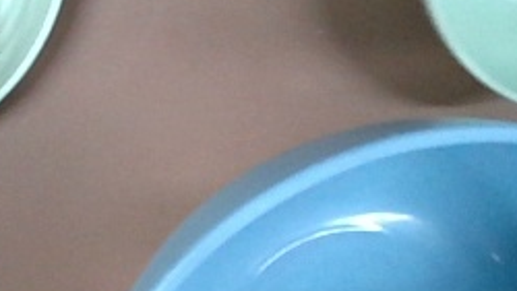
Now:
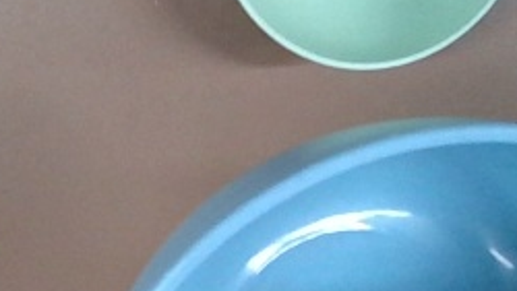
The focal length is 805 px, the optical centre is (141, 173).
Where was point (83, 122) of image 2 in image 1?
[230, 166]
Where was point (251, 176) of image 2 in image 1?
moved
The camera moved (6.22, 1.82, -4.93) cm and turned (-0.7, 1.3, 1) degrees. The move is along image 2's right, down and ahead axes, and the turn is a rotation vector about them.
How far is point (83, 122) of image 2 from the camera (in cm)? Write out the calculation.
In image 1: (230, 166)
Lens distortion: small
Without the rotation = (230, 166) rotated by (0.7, -1.3, -1) degrees = (211, 155)
Shift in x = 211 - 83 = 128 px
Pixels from centre = 211 - 141 = 70 px
Depth = (focal length × move right - pixels from centre × move ahead) / shift = (805 × 6.22 - 70 × (-4.93)) / 128 = (5007.1 - (-345.1)) / 128 = 5352.2 / 128 = 41.8 cm
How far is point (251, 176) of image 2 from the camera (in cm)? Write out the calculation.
In image 1: it moved, so can't triangulate
Depth ≈ 14.9 cm
